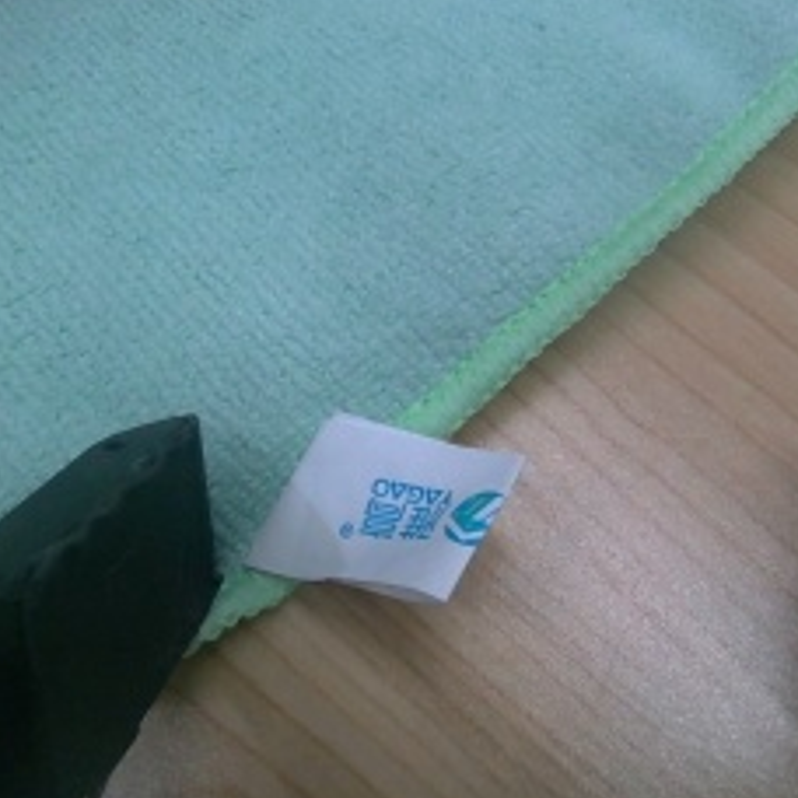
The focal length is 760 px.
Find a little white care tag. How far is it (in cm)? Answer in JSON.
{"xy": [397, 495], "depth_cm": 9.9}
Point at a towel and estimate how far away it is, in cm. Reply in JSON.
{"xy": [257, 208], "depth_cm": 12.6}
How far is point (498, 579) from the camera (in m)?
0.10
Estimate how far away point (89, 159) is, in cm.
13.2
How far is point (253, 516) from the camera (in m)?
0.10
